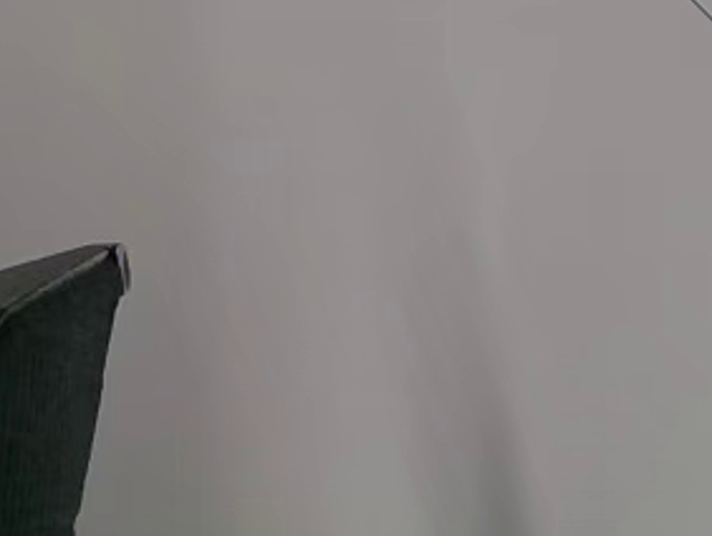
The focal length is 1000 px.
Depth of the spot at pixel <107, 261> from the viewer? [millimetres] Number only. 100
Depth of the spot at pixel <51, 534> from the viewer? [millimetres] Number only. 83
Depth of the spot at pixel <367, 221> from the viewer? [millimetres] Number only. 201
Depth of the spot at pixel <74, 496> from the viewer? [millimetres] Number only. 91
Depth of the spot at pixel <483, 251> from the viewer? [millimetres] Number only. 202
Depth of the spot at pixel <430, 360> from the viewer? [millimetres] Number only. 189
